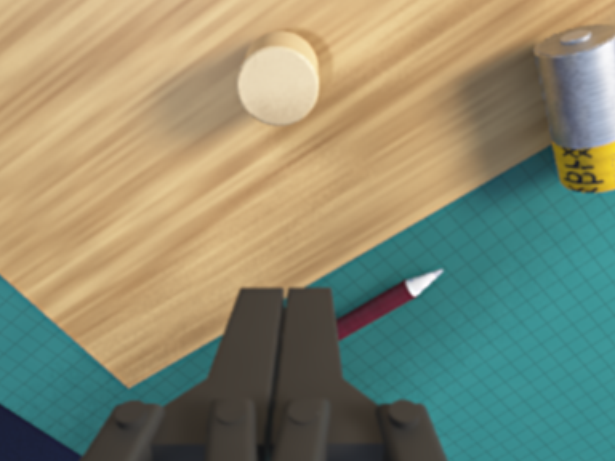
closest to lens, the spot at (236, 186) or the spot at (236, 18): the spot at (236, 18)
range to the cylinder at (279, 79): 18.4 centimetres
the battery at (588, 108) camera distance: 18.5 centimetres
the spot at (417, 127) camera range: 21.6 centimetres
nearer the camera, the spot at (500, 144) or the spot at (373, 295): the spot at (500, 144)
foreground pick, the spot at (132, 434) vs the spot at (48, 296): the spot at (132, 434)
